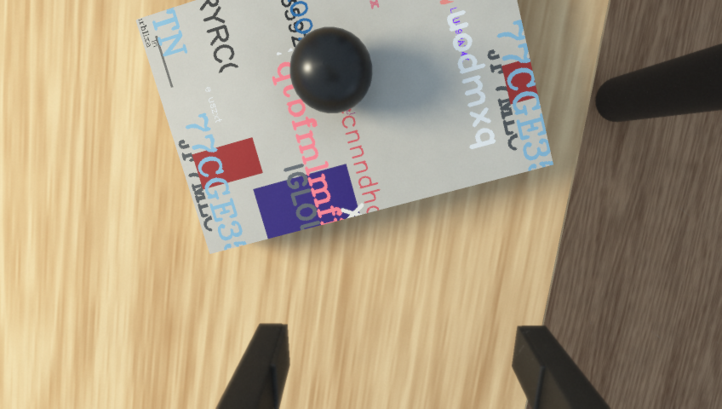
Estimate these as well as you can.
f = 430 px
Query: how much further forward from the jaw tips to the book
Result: about 147 mm
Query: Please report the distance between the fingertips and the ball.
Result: about 135 mm
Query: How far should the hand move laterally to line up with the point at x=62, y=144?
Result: left 217 mm
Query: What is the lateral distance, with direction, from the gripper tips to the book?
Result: left 10 mm
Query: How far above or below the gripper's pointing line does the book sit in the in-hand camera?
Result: up 20 mm
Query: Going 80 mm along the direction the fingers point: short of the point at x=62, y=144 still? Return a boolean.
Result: true
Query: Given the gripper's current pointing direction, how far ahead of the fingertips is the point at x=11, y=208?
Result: about 186 mm
